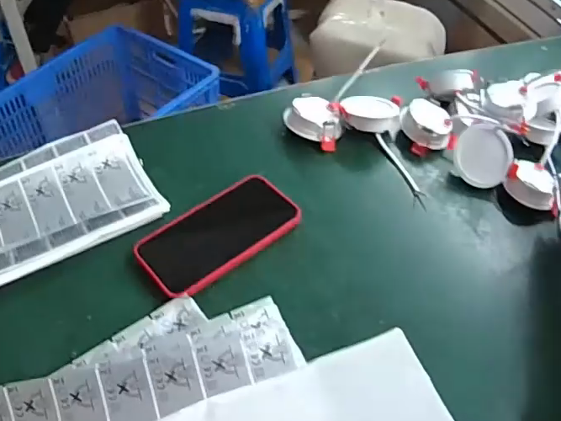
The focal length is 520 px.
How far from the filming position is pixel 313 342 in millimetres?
452

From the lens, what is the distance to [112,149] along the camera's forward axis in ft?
1.898

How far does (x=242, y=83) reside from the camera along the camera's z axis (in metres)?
1.599

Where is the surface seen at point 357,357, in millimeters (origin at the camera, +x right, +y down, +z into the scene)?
(70, 129, 442)

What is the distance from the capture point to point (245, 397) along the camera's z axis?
414 mm

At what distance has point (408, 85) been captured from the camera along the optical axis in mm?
666

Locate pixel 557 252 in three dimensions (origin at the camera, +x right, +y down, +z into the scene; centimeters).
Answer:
(31.9, 4.9, 52.9)

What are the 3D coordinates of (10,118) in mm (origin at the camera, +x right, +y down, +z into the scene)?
(-777, -267, 1330)

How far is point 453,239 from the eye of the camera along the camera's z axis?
0.541 meters

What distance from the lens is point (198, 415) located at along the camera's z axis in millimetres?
400

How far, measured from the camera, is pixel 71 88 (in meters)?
1.468

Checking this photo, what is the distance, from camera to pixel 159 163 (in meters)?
0.615

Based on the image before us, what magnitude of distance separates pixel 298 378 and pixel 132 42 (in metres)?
1.297
